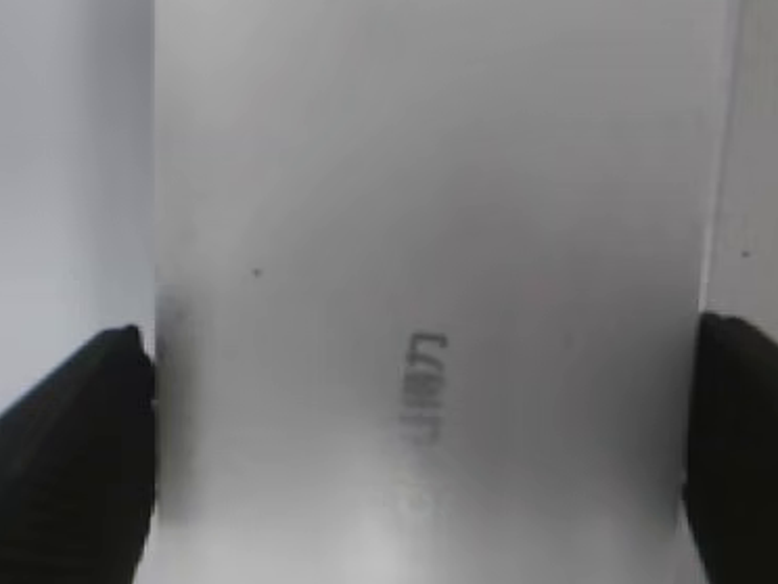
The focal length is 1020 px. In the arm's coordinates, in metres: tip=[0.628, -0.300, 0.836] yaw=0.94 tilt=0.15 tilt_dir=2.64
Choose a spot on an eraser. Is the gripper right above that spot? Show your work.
Eraser: at (433, 258)
Where the gripper would land: (417, 393)
Offset right in the image ~ 0.002 m
Offset up in the image ~ 0.020 m
Image right, in the arm's axes = (cos(yaw), sin(yaw)) = (cos(0.94), sin(0.94)) = (0.590, 0.808)
Image up, in the arm's axes = (-sin(yaw), cos(yaw)) = (-0.808, 0.590)
Move = offset right * image right + offset up * image up = 0.002 * (0.590, 0.808) + 0.020 * (-0.808, 0.590) = (-0.015, 0.013) m
New position = tip + move = (0.628, -0.300) + (-0.015, 0.013) = (0.613, -0.287) m
Length of the move = sqrt((-0.015)**2 + 0.013**2) = 0.01985 m
Lined up (within 0.02 m)? 0.01985 < 0.02, so yes
